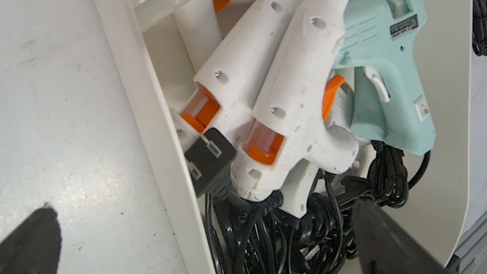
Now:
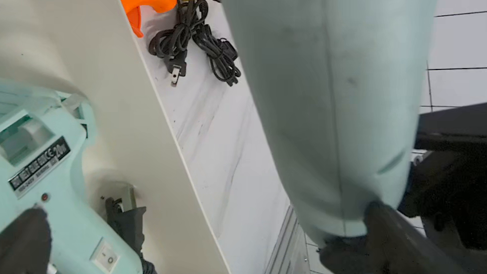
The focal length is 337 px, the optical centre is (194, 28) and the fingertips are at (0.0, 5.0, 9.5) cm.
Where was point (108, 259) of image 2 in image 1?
[424, 110]
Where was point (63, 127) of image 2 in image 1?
[418, 8]
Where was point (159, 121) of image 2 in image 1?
[466, 36]
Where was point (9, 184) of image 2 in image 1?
[389, 29]
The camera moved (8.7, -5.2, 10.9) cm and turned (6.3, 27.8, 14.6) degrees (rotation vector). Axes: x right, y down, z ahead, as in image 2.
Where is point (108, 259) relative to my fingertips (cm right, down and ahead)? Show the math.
Match in image 1: (424, 110)
Lens distortion: small
Without the rotation = (424, 110) rotated by (-6.3, -27.8, -14.6) degrees = (251, 99)
Shift in y = 99 - 259 = -160 px
Pixels from centre = 99 - 28 = 71 px
Depth = (focal length · move down - pixels from centre · move ahead) / shift = (337 · (-5.2) - 71 · 10.9) / (-160) = (-1752.4 - 773.9) / (-160) = -2526.3 / (-160) = 15.8 cm
Right of the camera ≈ -4.1 cm
Down from the camera ≈ 10.2 cm
Offset = (right, down, depth) - fingertips = (-4.1, 10.2, 15.8) - (0.0, 5.0, 9.5) = (-4.1, 5.2, 6.3) cm
Would the fingertips close on that exact spot? no
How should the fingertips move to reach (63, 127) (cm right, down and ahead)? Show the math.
Match in image 1: (418, 8)
Lens distortion: small
Without the rotation = (418, 8) rotated by (-6.3, -27.8, -14.6) degrees = (224, 18)
Shift in x = 224 - 63 = 161 px
Pixels from centre = 224 - 194 = 30 px
Depth = (focal length · move right - pixels from centre · move ahead) / shift = (337 · 8.7 - 30 · 10.9) / 161 = (2931.9 - 327) / 161 = 2604.9 / 161 = 16.2 cm
Right of the camera ≈ -6.3 cm
Down from the camera ≈ 4.5 cm
Offset = (right, down, depth) - fingertips = (-6.3, 4.5, 16.2) - (0.0, 5.0, 9.5) = (-6.3, -0.5, 6.7) cm
Would the fingertips close on that exact spot? no
